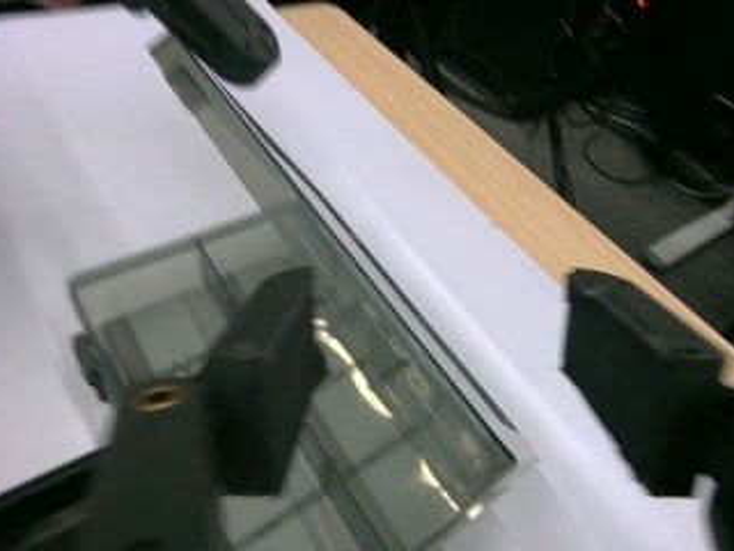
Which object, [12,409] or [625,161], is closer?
[12,409]

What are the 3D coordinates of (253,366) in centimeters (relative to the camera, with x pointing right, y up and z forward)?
(-1.5, -1.2, 6.9)

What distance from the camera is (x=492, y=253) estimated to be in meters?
0.353

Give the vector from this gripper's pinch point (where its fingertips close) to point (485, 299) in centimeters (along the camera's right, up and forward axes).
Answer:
(6.2, -1.0, 21.4)

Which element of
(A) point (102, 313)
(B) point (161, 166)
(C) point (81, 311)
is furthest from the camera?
(B) point (161, 166)

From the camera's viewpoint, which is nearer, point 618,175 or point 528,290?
point 528,290

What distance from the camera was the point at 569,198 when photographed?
4.624ft

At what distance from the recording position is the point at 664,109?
162.9 centimetres

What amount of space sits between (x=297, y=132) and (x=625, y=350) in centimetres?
37.6

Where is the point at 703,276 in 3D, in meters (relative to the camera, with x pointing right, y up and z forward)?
(0.903, -0.003, 1.273)

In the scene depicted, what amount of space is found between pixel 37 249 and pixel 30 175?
7.0cm

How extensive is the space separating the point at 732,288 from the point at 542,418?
1.320 meters

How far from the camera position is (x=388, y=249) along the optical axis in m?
0.345

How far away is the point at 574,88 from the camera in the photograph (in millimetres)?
1663

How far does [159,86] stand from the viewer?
1.414ft

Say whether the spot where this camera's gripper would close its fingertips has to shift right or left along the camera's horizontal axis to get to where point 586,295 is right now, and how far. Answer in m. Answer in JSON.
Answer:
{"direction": "right", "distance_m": 0.023}

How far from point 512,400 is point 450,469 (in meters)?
0.057

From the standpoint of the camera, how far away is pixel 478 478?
0.248 metres

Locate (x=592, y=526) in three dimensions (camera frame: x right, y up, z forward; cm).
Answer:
(11.4, -12.6, 24.2)

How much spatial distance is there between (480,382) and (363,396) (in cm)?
6.9

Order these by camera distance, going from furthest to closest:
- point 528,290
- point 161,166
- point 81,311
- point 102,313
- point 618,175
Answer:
point 618,175 → point 161,166 → point 528,290 → point 102,313 → point 81,311

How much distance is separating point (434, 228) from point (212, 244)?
15.8cm

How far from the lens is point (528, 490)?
25.1cm

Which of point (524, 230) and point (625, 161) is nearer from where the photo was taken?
point (524, 230)

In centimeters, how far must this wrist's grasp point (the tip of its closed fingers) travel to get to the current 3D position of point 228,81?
13.4

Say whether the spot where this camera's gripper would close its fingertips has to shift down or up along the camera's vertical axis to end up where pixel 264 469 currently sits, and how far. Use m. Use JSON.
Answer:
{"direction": "down", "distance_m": 0.021}

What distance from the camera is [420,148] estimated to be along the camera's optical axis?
45.7 centimetres
